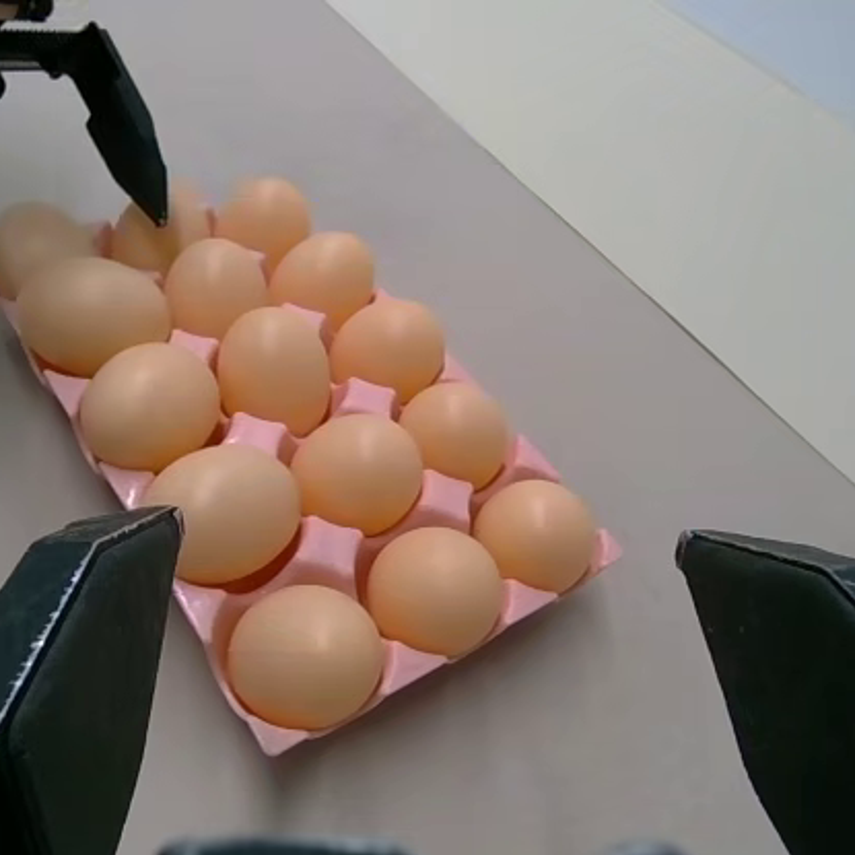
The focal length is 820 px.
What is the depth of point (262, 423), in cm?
26.9
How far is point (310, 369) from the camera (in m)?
0.280
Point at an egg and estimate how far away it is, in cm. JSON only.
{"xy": [305, 658], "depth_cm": 21.1}
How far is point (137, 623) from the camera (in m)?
0.084
